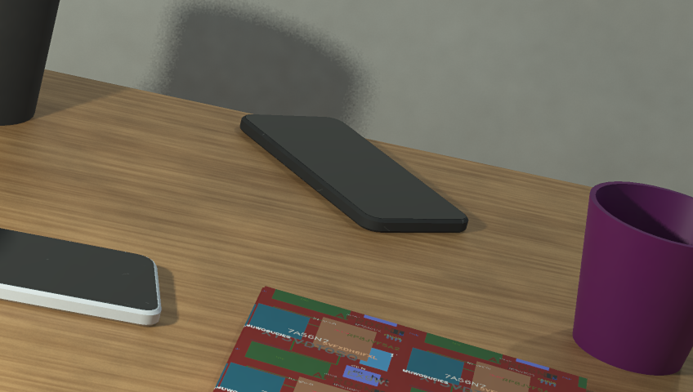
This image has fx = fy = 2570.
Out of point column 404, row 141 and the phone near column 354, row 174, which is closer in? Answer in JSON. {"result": "phone near column 354, row 174"}
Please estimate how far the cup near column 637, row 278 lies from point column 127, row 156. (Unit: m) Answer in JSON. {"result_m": 0.30}
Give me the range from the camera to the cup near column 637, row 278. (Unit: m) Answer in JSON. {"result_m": 1.27}
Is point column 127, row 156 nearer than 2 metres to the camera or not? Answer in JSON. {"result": true}
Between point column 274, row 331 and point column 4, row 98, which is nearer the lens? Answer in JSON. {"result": "point column 274, row 331"}
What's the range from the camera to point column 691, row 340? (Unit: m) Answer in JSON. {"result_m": 1.30}
